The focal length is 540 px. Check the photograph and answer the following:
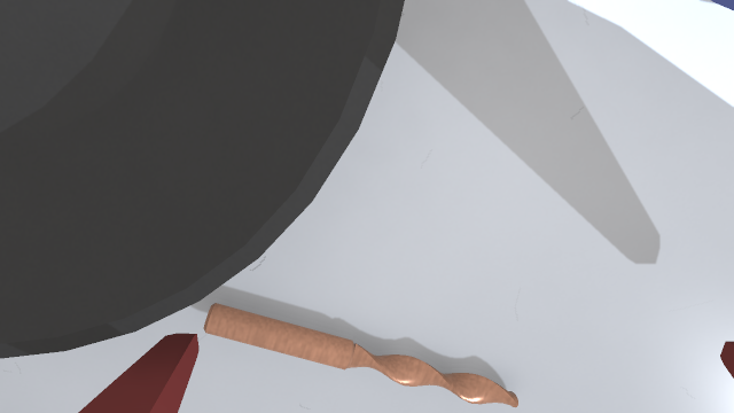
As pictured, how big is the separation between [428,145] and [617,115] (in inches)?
1.35

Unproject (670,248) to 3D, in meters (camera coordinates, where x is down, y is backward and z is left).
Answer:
(0.008, -0.109, -0.061)

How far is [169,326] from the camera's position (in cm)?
11.7

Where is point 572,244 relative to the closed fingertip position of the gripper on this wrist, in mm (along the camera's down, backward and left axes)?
(-19, -3, -23)

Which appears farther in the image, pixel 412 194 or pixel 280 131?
pixel 412 194

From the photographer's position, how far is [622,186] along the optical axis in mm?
103

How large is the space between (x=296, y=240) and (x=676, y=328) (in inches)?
3.31

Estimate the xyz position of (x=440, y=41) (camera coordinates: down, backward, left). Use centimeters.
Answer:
(-2.8, -9.2, -1.3)

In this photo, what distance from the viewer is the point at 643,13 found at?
0.090 meters

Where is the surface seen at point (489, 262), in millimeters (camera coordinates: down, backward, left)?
(11, -110, -25)

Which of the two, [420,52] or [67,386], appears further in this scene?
[67,386]

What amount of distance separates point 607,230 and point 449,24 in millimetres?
52

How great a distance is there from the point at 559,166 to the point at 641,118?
0.016 metres

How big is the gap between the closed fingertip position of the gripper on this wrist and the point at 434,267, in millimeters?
16

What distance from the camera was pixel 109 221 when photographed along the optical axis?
9.1cm

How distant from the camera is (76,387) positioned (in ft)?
0.406

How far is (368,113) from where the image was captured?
9.7cm

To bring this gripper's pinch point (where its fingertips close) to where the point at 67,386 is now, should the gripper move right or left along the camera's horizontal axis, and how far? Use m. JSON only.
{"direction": "left", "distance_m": 0.087}

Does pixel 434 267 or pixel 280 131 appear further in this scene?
pixel 434 267

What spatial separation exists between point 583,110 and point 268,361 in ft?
0.274

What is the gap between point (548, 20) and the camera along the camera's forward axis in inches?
3.56

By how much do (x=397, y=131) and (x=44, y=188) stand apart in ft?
0.206

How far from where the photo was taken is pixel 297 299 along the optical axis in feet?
0.373

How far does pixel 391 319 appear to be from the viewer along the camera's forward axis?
0.116 m
